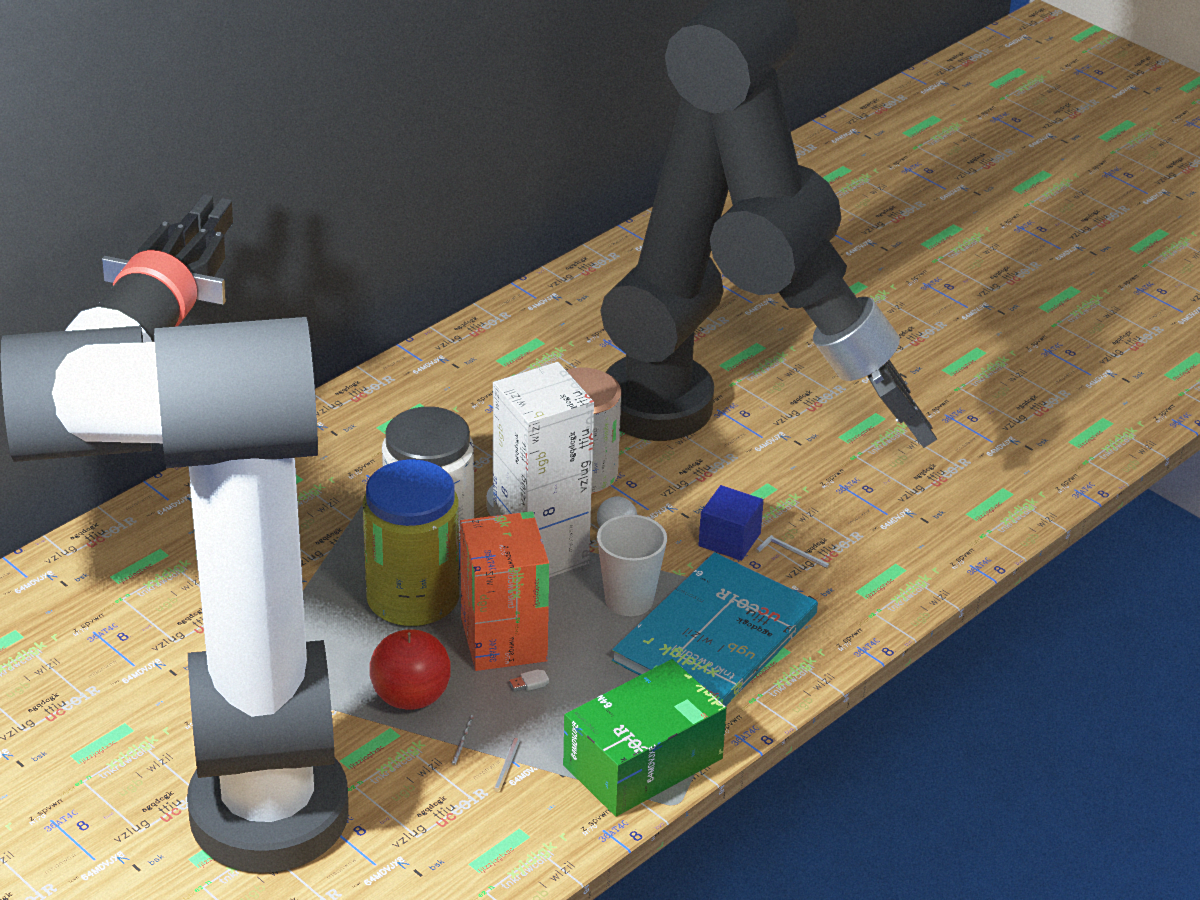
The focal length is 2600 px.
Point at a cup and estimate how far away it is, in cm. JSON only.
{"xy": [631, 562], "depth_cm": 241.0}
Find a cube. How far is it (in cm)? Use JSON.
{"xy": [730, 522], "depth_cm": 250.8}
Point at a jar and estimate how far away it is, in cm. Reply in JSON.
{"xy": [411, 542], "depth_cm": 237.4}
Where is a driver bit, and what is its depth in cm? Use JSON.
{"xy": [506, 765], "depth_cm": 230.1}
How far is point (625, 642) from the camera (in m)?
2.415
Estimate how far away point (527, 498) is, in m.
2.426
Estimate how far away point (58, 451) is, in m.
2.136
